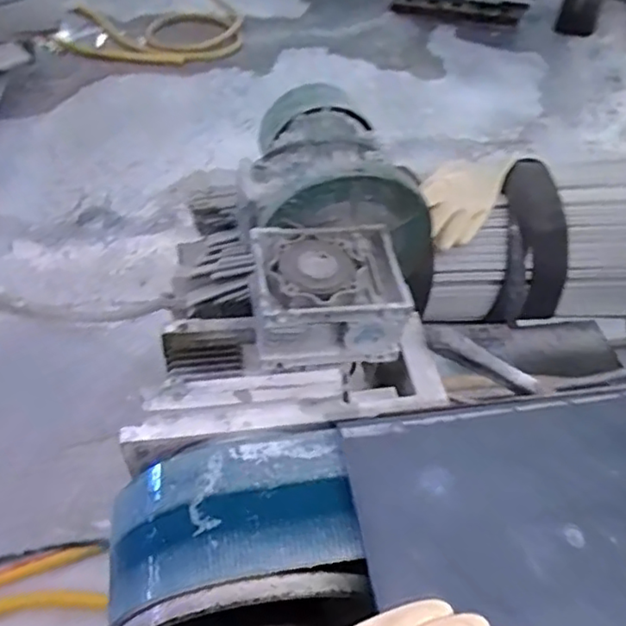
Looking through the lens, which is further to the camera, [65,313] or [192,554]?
[65,313]

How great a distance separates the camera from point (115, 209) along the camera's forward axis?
1.625 m

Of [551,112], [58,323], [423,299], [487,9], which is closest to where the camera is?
[423,299]

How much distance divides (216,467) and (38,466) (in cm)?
84.2

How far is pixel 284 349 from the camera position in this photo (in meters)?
0.621

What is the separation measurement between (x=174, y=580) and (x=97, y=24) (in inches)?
70.05

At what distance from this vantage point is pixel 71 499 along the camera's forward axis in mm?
1206

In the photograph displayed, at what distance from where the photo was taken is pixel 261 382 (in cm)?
62.9

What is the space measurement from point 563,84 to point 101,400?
5.907ft

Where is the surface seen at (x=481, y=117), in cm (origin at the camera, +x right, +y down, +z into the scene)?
(54.0, -62.6, 199.1)

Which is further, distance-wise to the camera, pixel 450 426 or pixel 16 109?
pixel 16 109

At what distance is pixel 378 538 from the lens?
51.2 cm

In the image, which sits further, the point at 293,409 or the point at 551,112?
the point at 551,112

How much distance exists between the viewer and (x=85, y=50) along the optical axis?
5.802 ft

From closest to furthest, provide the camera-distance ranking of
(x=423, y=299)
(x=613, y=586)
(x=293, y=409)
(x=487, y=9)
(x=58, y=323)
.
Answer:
(x=613, y=586) → (x=293, y=409) → (x=423, y=299) → (x=58, y=323) → (x=487, y=9)

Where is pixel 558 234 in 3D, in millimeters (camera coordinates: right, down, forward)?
(333, -106, 845)

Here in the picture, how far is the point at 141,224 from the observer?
1.632 meters

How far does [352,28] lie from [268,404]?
1.879 metres

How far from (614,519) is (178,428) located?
0.397 meters

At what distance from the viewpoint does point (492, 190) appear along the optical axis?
861 mm

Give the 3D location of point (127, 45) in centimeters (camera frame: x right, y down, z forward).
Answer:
(-58.8, -84.7, 196.7)

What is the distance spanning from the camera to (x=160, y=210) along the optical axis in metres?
1.657

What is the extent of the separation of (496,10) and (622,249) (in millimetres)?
1785
